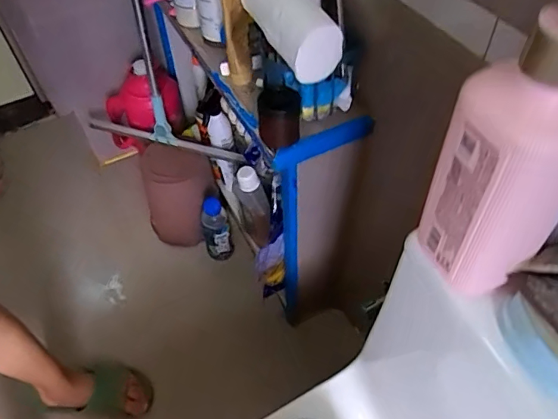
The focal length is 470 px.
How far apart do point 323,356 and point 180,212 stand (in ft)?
1.698

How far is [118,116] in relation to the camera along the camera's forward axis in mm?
1272

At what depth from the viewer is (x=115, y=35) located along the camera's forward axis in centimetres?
119.5

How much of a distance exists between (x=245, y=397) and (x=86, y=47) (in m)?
1.034

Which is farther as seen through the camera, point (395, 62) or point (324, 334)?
point (324, 334)

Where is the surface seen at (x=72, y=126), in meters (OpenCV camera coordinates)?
(-0.683, -0.276, 1.527)

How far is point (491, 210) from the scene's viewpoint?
314mm

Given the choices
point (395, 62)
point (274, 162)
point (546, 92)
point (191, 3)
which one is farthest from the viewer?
point (191, 3)

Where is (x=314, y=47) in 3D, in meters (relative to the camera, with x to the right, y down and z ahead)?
(0.040, -0.185, 0.527)

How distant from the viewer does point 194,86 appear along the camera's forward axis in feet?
4.247

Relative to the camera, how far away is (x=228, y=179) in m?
1.252

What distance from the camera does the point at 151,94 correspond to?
3.645 ft

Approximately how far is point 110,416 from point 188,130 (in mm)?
702

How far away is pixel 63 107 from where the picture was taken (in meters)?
1.479

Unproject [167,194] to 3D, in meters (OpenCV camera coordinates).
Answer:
(-0.285, -0.039, 1.197)

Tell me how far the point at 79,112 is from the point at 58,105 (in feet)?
0.596

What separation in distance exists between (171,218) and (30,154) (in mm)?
615

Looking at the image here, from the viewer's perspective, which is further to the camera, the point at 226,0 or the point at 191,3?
the point at 191,3

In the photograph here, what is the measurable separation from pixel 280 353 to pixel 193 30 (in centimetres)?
85.3

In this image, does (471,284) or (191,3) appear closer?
(471,284)

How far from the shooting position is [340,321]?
1.230 m

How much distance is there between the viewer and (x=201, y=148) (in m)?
1.142

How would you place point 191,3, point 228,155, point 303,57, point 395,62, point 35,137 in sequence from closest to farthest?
point 303,57
point 395,62
point 191,3
point 228,155
point 35,137
